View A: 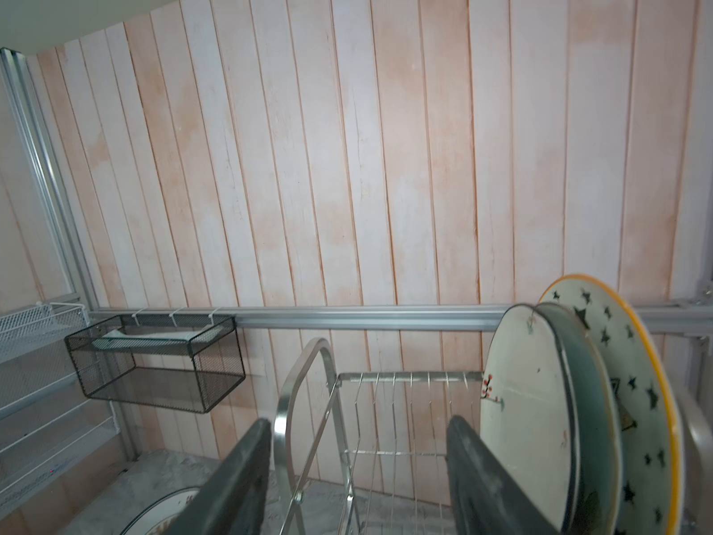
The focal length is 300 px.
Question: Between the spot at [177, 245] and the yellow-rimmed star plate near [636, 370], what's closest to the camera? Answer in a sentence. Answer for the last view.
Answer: Pretty sure it's the yellow-rimmed star plate near [636, 370].

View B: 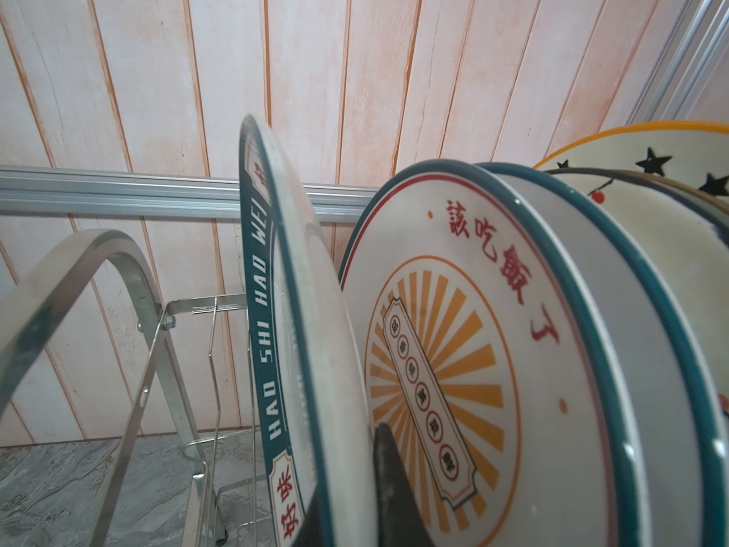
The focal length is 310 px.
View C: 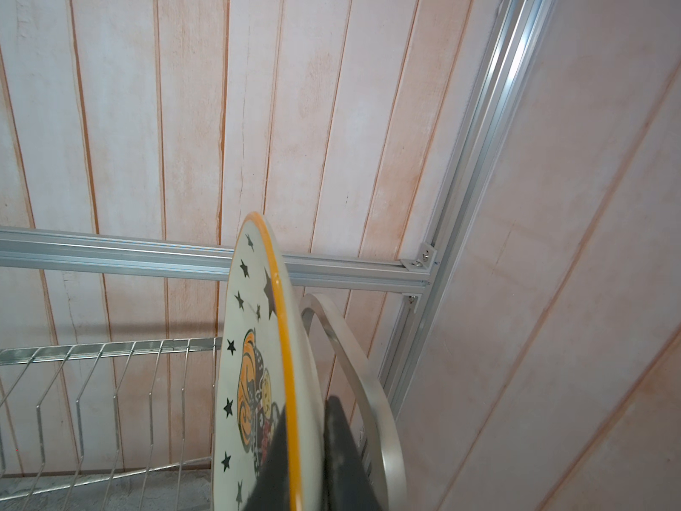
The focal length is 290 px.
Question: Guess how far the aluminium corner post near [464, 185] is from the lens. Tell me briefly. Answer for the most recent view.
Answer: Somewhere near 35.0 centimetres.

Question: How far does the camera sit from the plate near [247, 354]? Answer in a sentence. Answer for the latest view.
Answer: That's 15.4 centimetres.

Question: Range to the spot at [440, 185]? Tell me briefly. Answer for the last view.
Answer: Close to 37.8 centimetres.

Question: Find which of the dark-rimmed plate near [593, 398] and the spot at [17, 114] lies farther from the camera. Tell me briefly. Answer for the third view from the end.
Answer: The spot at [17, 114].

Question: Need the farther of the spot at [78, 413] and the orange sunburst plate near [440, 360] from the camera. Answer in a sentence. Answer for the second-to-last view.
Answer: The spot at [78, 413] is deeper.

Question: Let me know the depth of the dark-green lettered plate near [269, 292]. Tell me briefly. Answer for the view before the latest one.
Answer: 16.2 centimetres from the camera.

